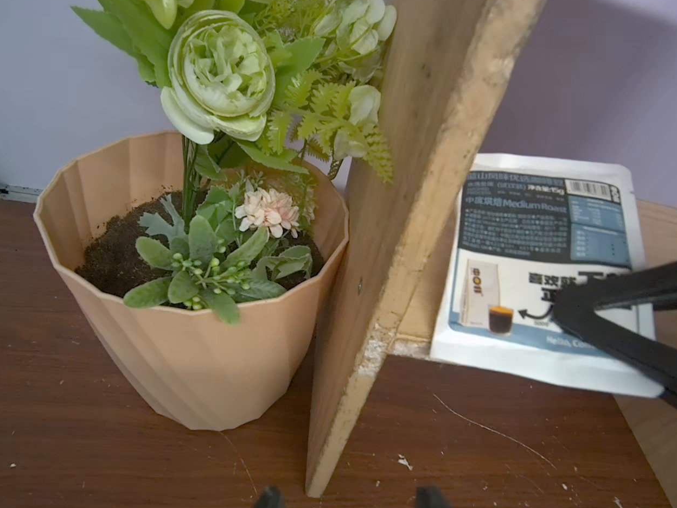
Seen from the camera, point x=524, y=287 lies at a depth of 17 cm.
Between point x=39, y=203 and point x=516, y=297, the one closer to the camera is point x=516, y=297.
Measured from the camera, point x=180, y=183 is 33 cm away.
The depth of point x=510, y=6 is 9 cm.
The camera is separated from point x=383, y=435 by 35 cm.
Relative to the camera, point x=179, y=229 sits at a depth of 25 cm.
